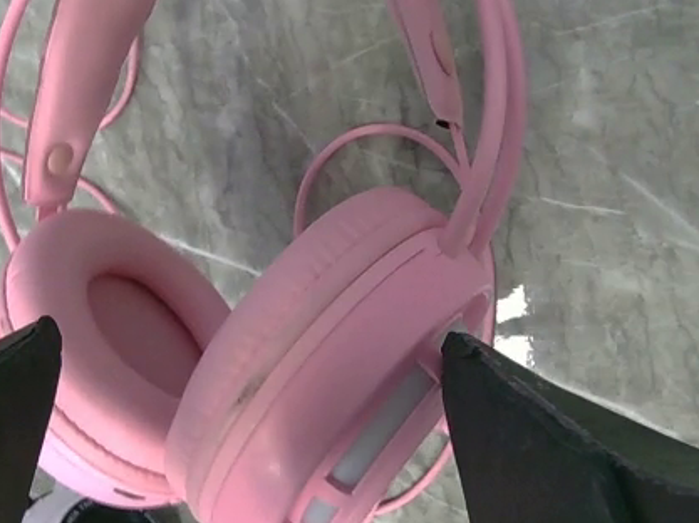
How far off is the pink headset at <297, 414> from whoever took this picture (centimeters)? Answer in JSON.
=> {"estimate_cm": 14.7}
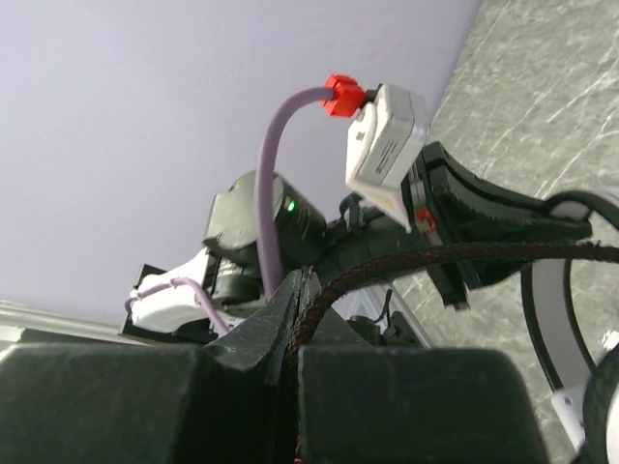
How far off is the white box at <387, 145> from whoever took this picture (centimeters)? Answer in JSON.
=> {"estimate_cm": 18.9}
